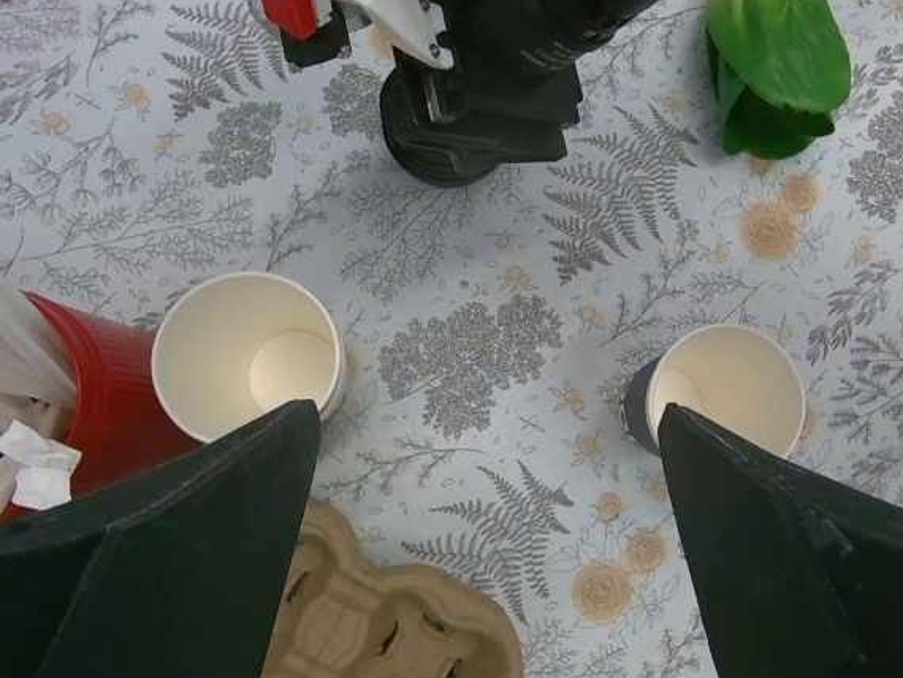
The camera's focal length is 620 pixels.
Q1. If I'm looking through this camera, how far away is the paper cup @ (247, 344)?
A1. 15.1 inches

Q2. Along the gripper's axis, how far is the red cup @ (124, 436) ahead of the jaws?
A2. 3.0 inches

Q3. Teleop check — nudging the hand 20 inches forward, would it still be short of the green leaf @ (780, 37)?
A3. no

Q4. How far sideways must you move the gripper to be aligned with the red cup @ (124, 436)?
A4. left by 7.1 inches

Q5. For alignment with the paper cup @ (247, 344), what lateral step should the arm take?
A5. left by 6.0 inches

Q6. The green leaf @ (780, 37): left or right of the hand?
A6. right

